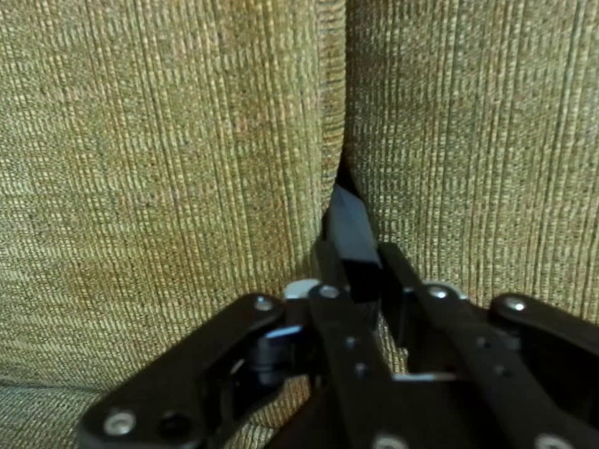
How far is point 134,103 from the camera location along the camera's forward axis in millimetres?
194

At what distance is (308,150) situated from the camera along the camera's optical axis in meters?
0.19

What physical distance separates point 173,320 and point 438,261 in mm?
138

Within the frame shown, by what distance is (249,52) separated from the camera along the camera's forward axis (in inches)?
7.14

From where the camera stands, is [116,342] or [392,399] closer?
[392,399]

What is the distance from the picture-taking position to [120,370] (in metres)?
0.25

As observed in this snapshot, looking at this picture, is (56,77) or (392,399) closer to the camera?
(392,399)

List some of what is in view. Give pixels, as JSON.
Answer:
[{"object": "black remote", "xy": [354, 225]}]

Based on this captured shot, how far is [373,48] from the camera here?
21.7 centimetres

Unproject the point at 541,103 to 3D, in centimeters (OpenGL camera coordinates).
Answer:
(10.0, 5.0, -19.7)

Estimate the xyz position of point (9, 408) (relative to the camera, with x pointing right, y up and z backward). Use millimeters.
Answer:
(-176, -112, -266)

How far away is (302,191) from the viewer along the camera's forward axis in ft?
0.65

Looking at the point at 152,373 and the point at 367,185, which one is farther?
the point at 367,185

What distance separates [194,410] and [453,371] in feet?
0.17

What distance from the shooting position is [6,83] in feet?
0.66

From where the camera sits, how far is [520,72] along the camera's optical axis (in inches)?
7.68

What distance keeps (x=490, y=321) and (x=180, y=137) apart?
14.0 centimetres

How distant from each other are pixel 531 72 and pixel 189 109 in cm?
14.2
